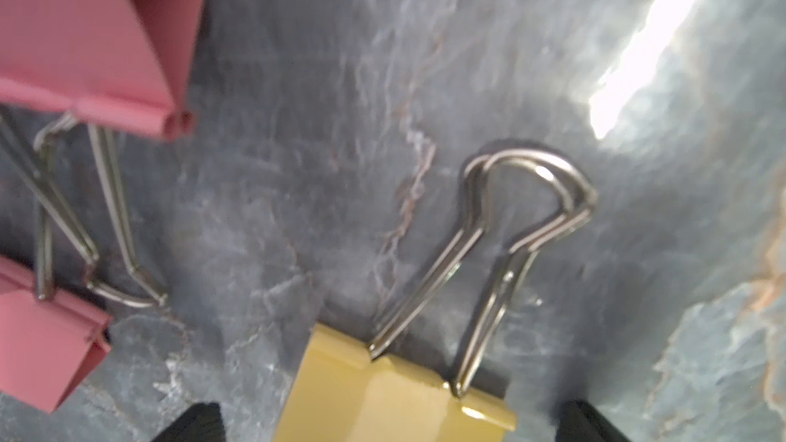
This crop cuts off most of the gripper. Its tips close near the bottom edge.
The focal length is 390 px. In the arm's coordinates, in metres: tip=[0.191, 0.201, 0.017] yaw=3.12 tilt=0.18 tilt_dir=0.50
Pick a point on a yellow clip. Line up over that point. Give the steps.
Yellow clip: at (393, 441)
Spot straight below the gripper: (388, 430)
Offset right in the picture: about 0.002 m
Offset up in the picture: about 0.007 m (as if seen from straight overhead; perspective puts the point's pixel below the landing spot)
Picture right, in the arm's axes = (cos(yaw), sin(yaw)) = (cos(3.12), sin(3.12)) = (-1.000, 0.022)
Picture up, in the arm's axes = (-sin(yaw), cos(yaw)) = (-0.022, -1.000)
Move = offset right * picture right + offset up * picture up = 0.002 * (-1.000, 0.022) + 0.007 * (-0.022, -1.000) = (-0.002, -0.007) m
Target = tip + move = (0.191, 0.201) + (-0.002, -0.007) = (0.189, 0.194) m
Length of the move = sqrt((-0.002)^2 + (-0.007)^2) = 0.007 m
Lined up before moving (within 0.02 m)? 0.007 < 0.02, so yes
